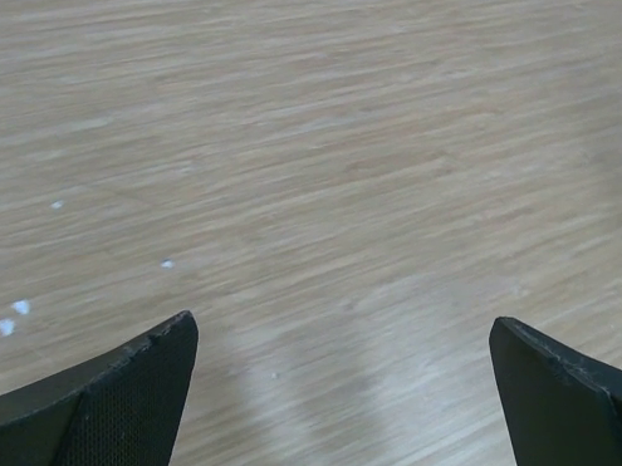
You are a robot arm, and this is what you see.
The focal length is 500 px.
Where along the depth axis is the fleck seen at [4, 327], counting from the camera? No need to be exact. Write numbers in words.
twenty-two centimetres

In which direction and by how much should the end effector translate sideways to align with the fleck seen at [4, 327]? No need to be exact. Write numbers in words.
left sixteen centimetres

